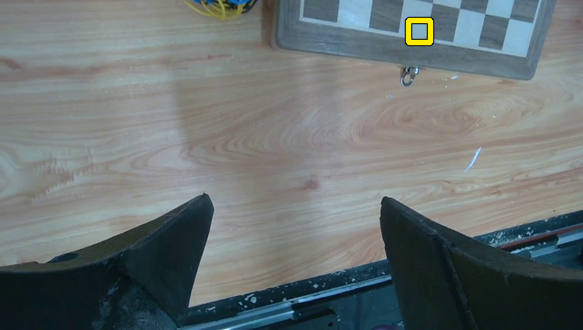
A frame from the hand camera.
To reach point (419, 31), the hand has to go right.
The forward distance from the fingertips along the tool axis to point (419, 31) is 194 mm.
